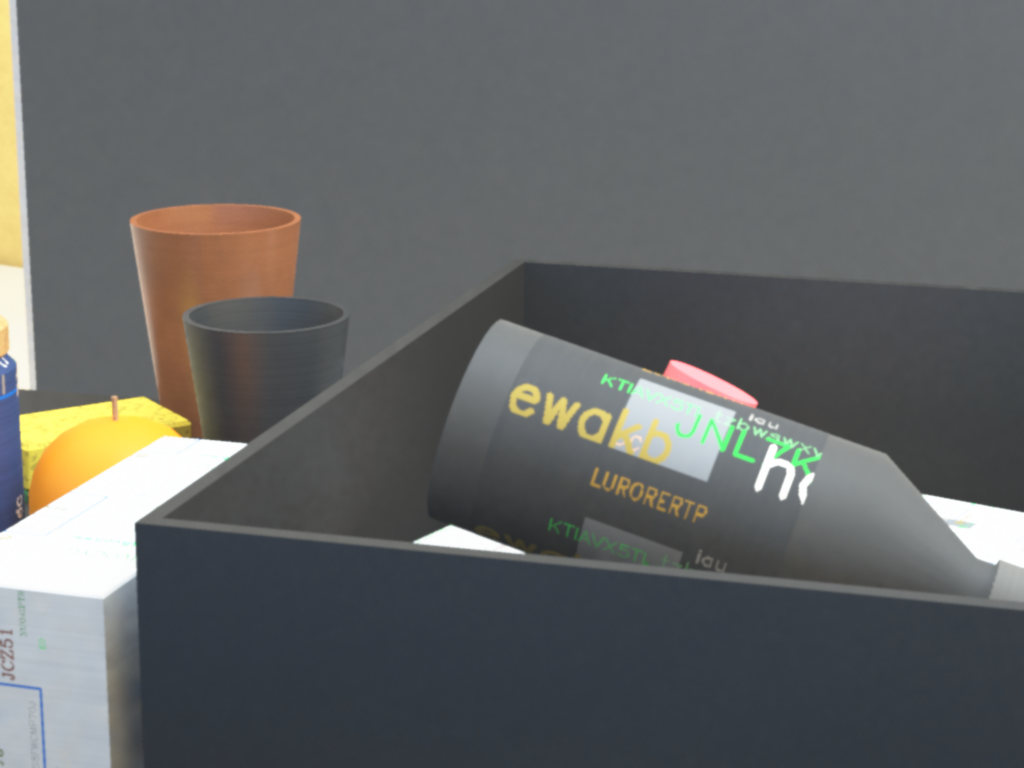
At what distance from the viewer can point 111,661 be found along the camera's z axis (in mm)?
648

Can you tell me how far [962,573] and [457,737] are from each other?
0.544 feet

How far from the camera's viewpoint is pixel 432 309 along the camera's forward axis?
149.6 cm

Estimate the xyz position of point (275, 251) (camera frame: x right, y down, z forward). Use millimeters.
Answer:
(-121, -68, 1119)

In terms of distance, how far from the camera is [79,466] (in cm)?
89.4

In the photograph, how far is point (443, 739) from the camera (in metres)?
0.612

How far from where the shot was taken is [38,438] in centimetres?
103.3

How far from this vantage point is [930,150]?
4.543 feet

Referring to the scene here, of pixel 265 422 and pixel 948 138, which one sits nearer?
pixel 265 422

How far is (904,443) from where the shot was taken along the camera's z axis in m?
0.960

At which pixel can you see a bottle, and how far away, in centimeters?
(680, 479), 65.6 centimeters

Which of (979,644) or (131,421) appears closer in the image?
(979,644)

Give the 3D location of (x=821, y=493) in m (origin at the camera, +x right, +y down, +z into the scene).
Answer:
(0.093, 0.033, 0.653)

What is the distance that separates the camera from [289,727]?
2.050 ft

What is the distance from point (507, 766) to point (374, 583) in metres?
0.063

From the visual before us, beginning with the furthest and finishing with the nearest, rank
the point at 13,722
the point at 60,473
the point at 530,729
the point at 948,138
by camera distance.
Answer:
the point at 948,138 > the point at 60,473 > the point at 13,722 > the point at 530,729

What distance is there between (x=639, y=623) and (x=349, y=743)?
95 millimetres

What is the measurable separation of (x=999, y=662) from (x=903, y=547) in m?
0.095
